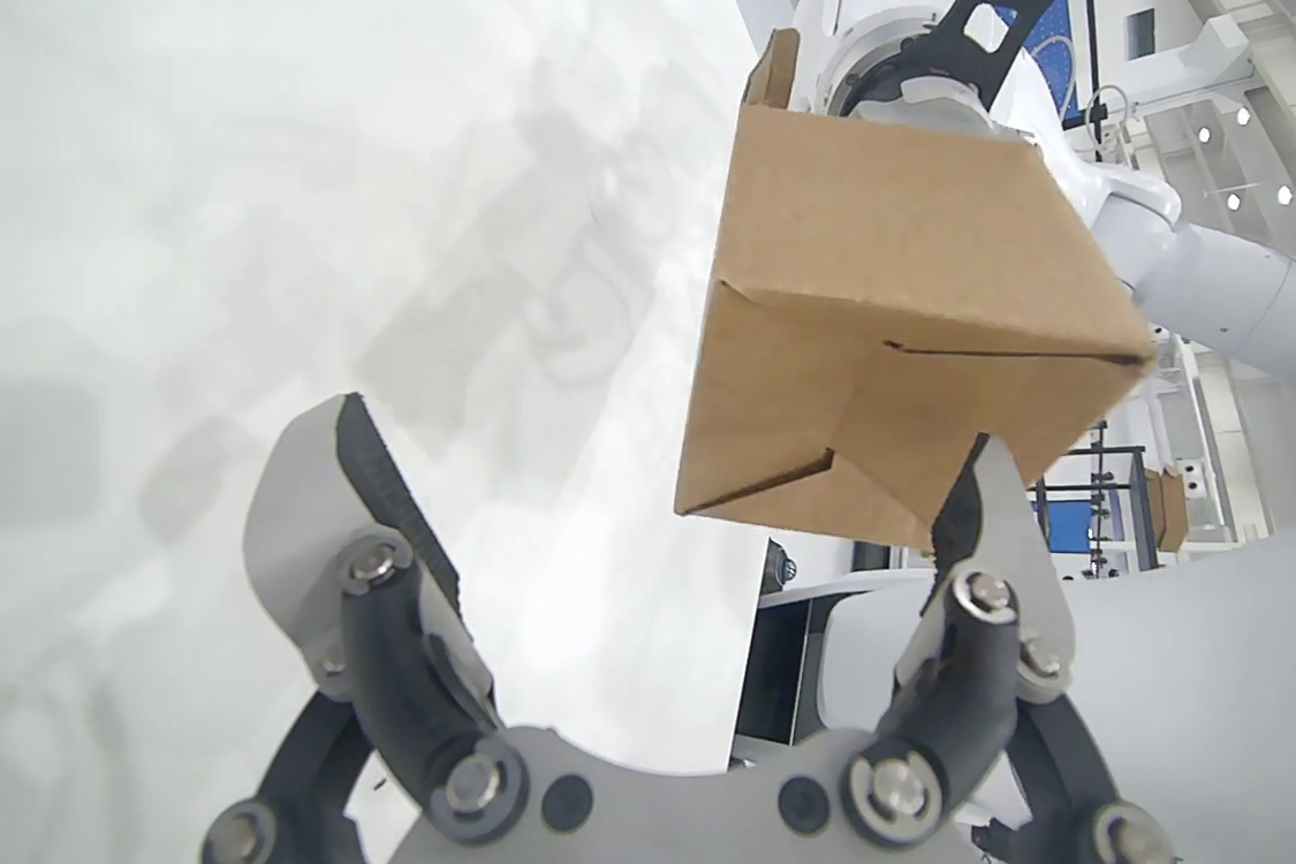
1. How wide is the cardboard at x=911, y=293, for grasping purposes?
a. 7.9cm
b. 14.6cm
a
